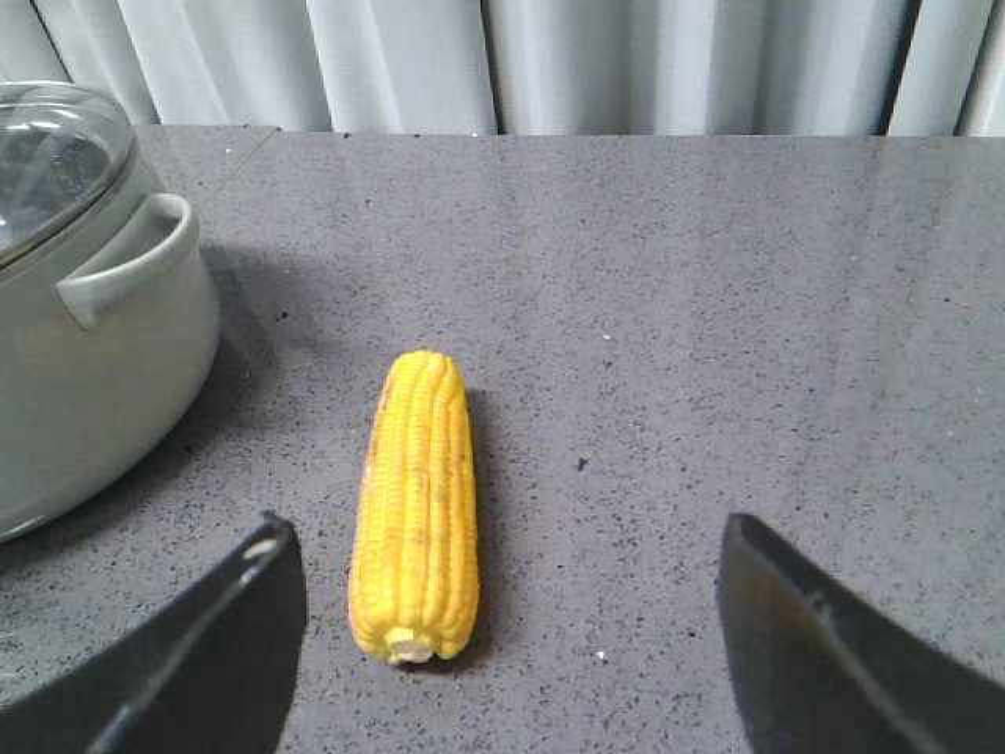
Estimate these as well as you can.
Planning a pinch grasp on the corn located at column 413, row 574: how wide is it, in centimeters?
4.8 centimeters
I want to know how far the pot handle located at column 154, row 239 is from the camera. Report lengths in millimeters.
359 millimeters
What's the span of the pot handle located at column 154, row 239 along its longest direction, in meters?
0.068 meters
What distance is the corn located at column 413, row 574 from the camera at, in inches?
11.2 inches
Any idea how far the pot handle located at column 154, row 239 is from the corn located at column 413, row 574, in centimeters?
20.1 centimeters
